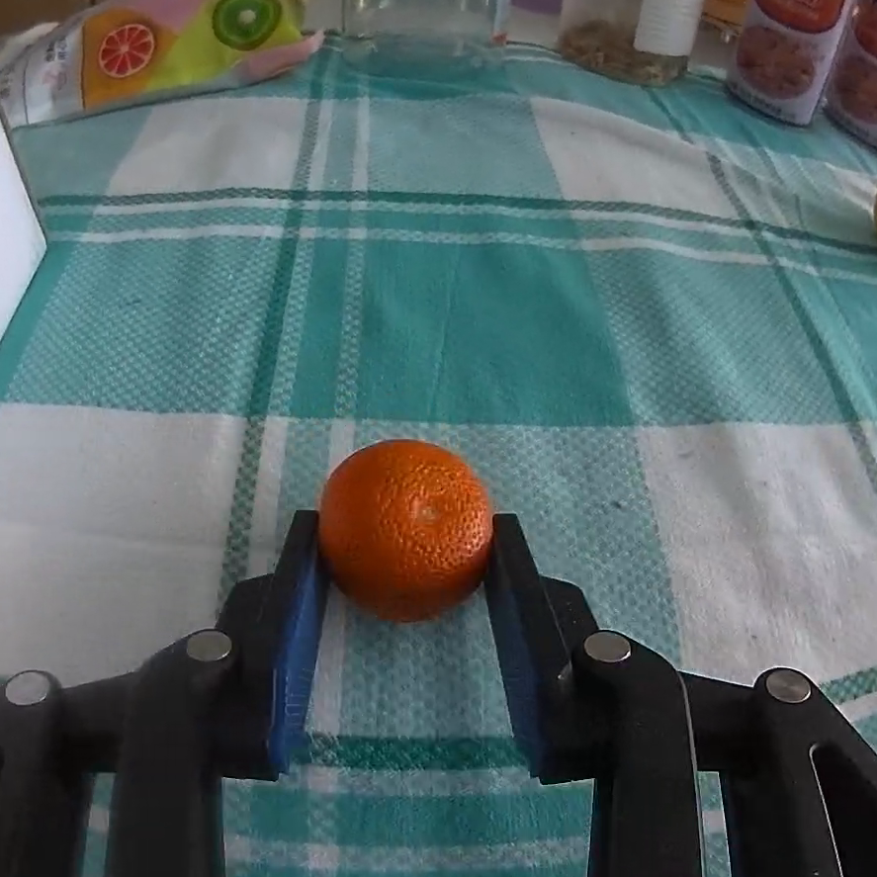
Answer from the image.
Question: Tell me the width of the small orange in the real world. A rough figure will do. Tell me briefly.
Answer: Approximately 31 mm.

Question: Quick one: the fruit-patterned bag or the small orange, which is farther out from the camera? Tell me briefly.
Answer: The fruit-patterned bag is the more distant one.

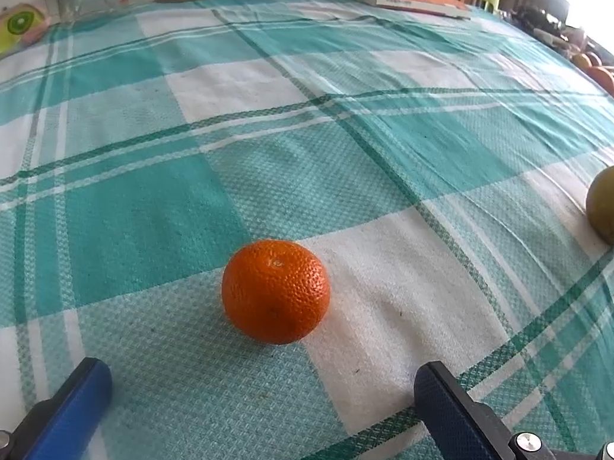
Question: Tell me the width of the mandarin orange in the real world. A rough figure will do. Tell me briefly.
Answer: Approximately 33 mm.

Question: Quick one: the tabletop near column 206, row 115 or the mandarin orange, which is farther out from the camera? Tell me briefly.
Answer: The tabletop is the more distant one.

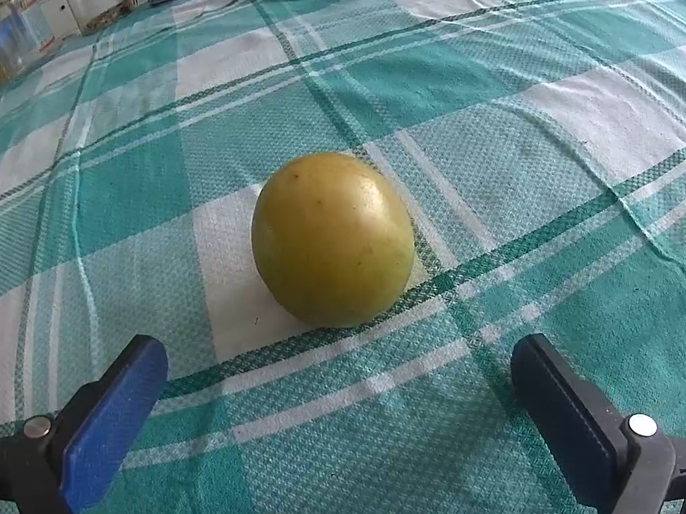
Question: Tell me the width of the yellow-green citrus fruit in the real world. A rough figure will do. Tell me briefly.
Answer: Approximately 45 mm.

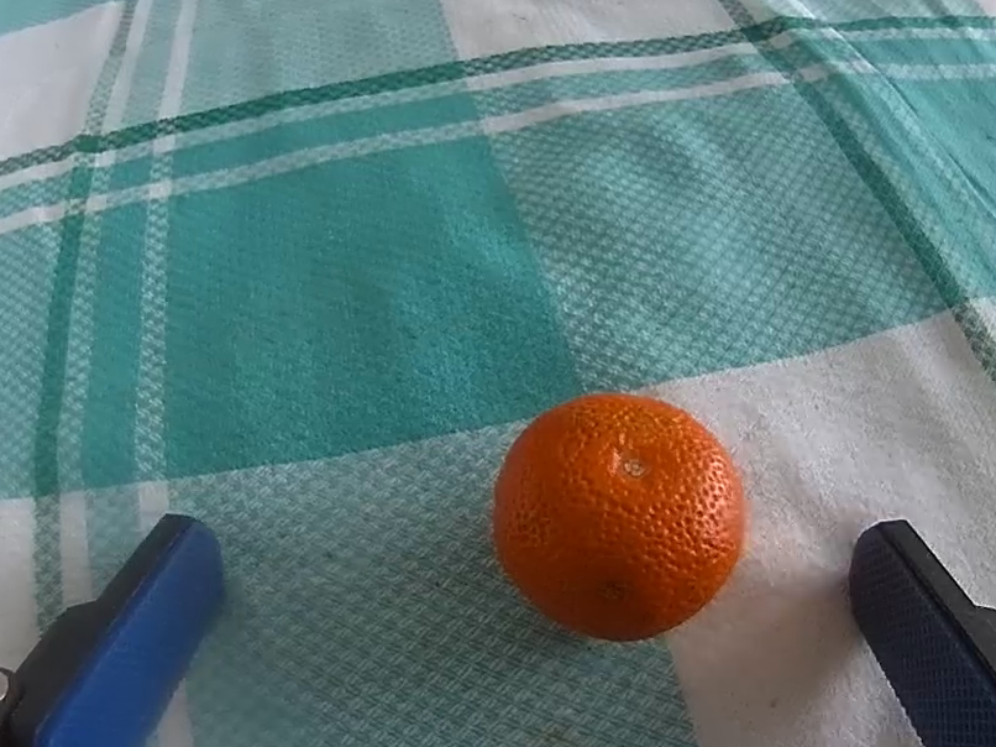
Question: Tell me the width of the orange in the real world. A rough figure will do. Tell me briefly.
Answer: Approximately 33 mm.

